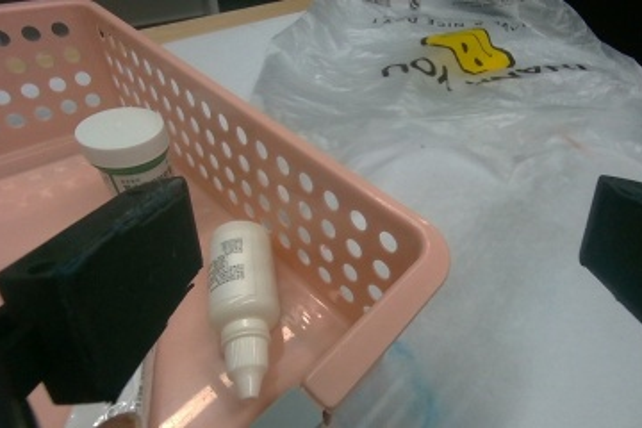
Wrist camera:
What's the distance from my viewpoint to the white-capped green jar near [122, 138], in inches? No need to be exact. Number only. 7
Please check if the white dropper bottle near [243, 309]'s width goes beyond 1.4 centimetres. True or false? true
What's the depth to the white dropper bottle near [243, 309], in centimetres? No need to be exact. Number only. 16
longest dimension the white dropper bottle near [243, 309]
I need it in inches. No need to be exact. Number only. 3
